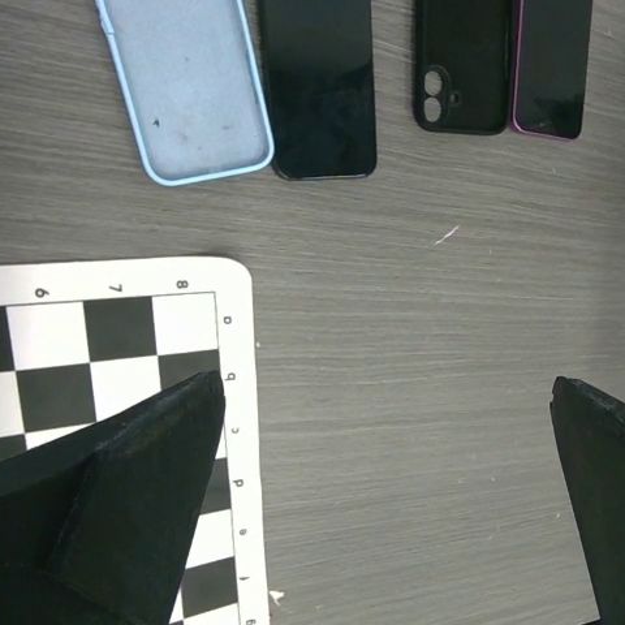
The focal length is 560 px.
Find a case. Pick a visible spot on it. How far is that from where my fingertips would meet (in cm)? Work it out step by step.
Where the fingertips would meet: at (383, 383), depth ≈ 14.9 cm
Case: at (179, 39), depth ≈ 31.8 cm
Forward = object depth - fingertip depth = 31.8 - 14.9 = 16.9 cm
Right of the fingertips ≈ -12.0 cm
Down from the fingertips ≈ -17.5 cm
Distance = √(forward² + right² + down²) = √(16.9² + (-12.0)² + (-17.5)²) = 27.1 cm
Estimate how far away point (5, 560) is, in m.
0.066
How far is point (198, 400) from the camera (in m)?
0.129
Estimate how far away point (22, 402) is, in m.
0.314
